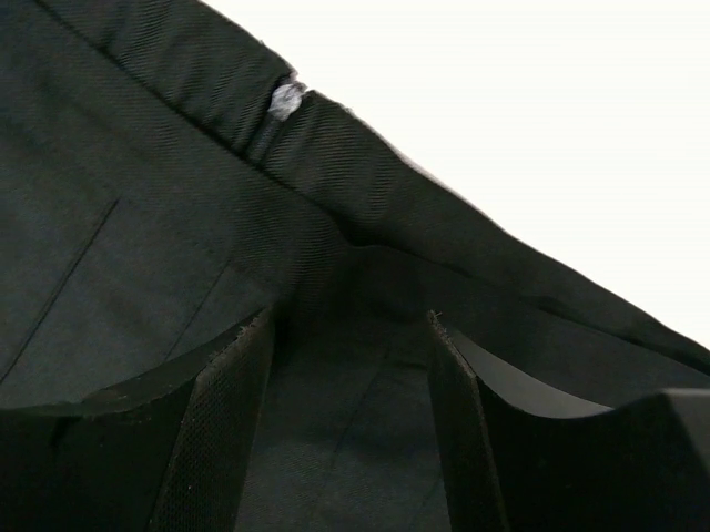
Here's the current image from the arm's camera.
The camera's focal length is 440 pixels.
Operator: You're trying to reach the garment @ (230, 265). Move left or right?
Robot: My answer: left.
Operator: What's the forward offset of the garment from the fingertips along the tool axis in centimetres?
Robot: Still 1.3 centimeters.
